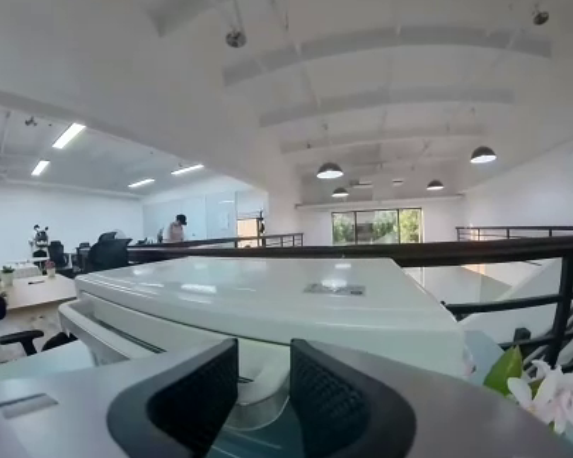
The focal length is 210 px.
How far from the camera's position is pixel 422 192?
211.77 inches

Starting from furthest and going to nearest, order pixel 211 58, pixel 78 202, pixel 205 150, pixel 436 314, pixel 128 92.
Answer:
pixel 78 202, pixel 205 150, pixel 211 58, pixel 128 92, pixel 436 314

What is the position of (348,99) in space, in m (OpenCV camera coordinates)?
(1.175, -2.375, 3.565)

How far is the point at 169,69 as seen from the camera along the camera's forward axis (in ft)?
7.165

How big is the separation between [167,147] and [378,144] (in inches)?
174.16

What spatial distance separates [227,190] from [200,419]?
217.49 inches

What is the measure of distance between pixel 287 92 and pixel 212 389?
413.1 centimetres

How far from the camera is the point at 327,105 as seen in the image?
3681mm

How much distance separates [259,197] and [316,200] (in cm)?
166.7

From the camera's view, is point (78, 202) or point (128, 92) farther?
point (78, 202)

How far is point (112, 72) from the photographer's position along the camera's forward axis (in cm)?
153.5

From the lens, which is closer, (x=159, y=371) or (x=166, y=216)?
(x=159, y=371)

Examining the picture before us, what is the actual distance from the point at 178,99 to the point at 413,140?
4.835m

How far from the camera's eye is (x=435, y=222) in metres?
5.433

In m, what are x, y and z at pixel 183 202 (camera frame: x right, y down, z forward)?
(-2.741, -0.715, 5.273)

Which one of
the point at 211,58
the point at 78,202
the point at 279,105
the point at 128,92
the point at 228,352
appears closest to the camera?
the point at 228,352

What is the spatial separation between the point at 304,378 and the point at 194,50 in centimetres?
343.8

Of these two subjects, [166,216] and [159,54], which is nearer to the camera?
[159,54]

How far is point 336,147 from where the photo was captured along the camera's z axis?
4.813m

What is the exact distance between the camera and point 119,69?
1.596 metres

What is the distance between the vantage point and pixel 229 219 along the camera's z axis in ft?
17.264

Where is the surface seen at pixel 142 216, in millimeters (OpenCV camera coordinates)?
(-4194, -376, 5417)

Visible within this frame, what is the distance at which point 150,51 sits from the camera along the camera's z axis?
185.1cm
